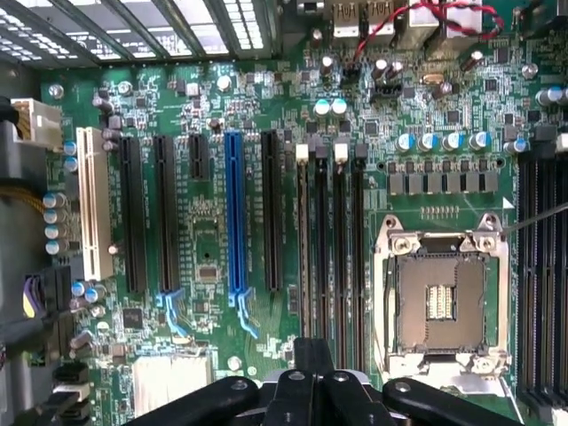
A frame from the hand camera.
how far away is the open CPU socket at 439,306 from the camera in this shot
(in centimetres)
~20.2 cm.
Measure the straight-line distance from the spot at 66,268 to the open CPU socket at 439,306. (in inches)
~8.7 in.
